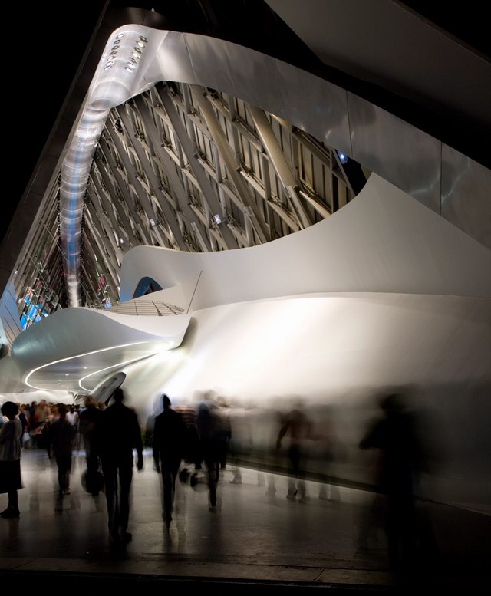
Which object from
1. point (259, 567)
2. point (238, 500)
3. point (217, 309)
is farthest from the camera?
point (217, 309)

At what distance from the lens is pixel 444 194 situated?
17.0ft

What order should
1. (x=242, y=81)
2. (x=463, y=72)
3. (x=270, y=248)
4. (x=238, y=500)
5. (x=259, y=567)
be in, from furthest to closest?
(x=270, y=248) → (x=242, y=81) → (x=238, y=500) → (x=463, y=72) → (x=259, y=567)

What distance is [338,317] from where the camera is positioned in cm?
977

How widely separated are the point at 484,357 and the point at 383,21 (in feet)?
11.4

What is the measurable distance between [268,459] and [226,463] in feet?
4.12

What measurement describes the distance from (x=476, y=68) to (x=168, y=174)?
1904 centimetres

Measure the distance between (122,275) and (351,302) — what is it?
17164 millimetres

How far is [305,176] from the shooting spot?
1399 cm

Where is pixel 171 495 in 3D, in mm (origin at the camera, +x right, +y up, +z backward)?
(-701, -1875, -5523)

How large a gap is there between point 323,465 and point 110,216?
29919 millimetres

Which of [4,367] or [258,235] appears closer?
[258,235]

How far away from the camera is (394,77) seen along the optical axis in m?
5.35

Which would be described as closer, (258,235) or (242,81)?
(242,81)

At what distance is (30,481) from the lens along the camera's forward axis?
9.61 meters

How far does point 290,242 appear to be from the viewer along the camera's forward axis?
457 inches

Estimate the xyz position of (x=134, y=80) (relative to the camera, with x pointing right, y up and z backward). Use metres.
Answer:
(-2.70, 5.29, -14.22)

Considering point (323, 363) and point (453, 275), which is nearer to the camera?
point (453, 275)

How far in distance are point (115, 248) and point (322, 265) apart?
29887 millimetres

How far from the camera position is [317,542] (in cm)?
446

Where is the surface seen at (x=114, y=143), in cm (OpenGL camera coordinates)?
(-599, 706, -2670)

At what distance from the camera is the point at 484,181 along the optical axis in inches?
179

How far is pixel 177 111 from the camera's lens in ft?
64.0
